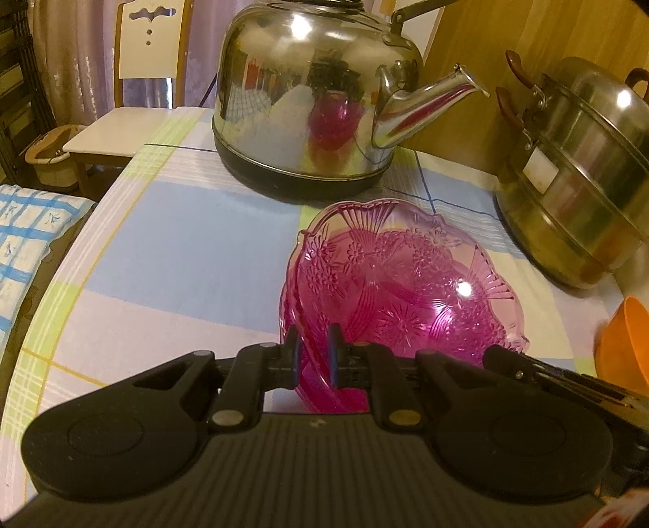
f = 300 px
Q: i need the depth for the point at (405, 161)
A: Approximately 441 mm
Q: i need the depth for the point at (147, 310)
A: Approximately 211 mm
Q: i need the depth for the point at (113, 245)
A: Approximately 239 mm
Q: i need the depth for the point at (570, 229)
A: Approximately 278 mm
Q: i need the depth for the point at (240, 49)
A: Approximately 226 mm
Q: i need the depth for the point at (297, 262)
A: Approximately 184 mm
